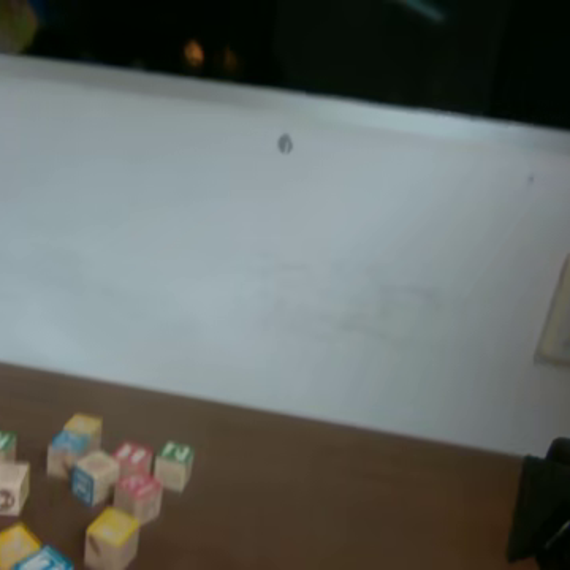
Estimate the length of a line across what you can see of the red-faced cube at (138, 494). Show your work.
Actual size ≈ 4.2 cm
Edges: (119, 482), (159, 508)
Size in the image = √((159 - 119)² + (508 - 482)²) = 48 px
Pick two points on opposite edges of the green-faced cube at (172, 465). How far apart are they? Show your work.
Actual size ≈ 4.2 cm
Edges: (167, 488), (178, 444)
Size in the image = √((178 - 167)² + (488 - 444)²) = 45 px
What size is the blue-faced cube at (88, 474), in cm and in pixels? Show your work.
Actual size ≈ 3.8 cm
Edges: (74, 467), (112, 486)
Size in the image = √((112 - 74)² + (486 - 467)²) = 42 px
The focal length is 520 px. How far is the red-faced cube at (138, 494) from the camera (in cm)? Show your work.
Depth = focal length × actual size / size in the image = 520 × 4.2 / 48 = 45.5 cm
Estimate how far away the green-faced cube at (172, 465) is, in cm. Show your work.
Depth = focal length × actual size / size in the image = 520 × 4.2 / 45 = 48.5 cm
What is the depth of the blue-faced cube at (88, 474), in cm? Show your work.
Depth = focal length × actual size / size in the image = 520 × 3.8 / 42 = 47.0 cm
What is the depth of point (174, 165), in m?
0.606
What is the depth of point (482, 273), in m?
0.601
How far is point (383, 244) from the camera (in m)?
0.605
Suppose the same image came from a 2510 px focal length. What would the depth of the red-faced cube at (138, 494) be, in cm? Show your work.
Depth = focal length × actual size / size in the image = 2510 × 4.2 / 48 = 219.6 cm
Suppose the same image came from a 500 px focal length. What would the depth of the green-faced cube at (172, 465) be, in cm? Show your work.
Depth = focal length × actual size / size in the image = 500 × 4.2 / 45 = 46.7 cm
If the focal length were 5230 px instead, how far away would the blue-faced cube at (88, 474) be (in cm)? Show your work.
Depth = focal length × actual size / size in the image = 5230 × 3.8 / 42 = 473.2 cm
